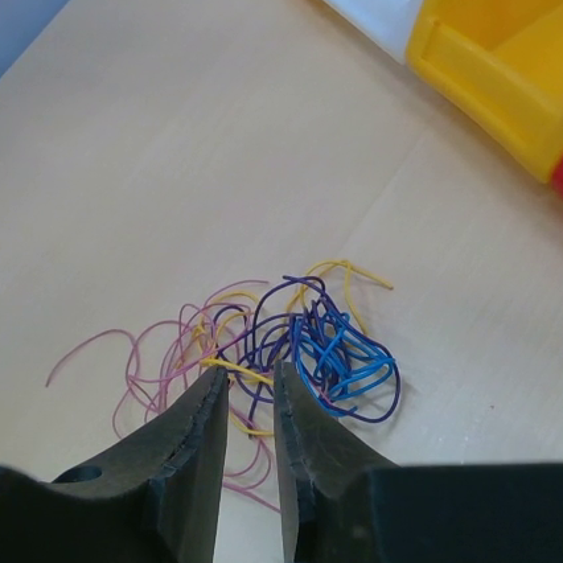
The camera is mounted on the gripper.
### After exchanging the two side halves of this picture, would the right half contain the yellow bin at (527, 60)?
no

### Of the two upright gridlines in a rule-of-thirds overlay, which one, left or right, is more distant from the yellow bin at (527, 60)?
left

